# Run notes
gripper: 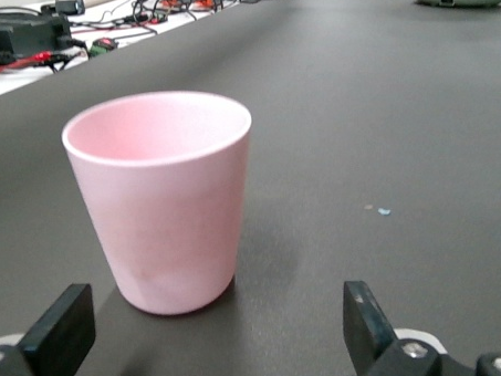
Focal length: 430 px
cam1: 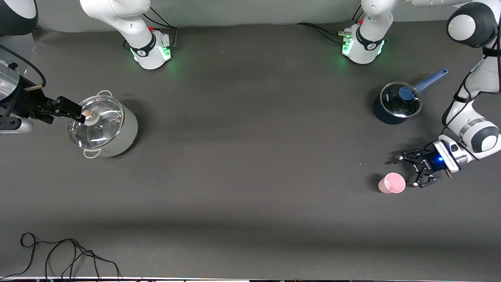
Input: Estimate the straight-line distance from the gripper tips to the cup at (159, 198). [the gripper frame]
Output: 5.1 cm
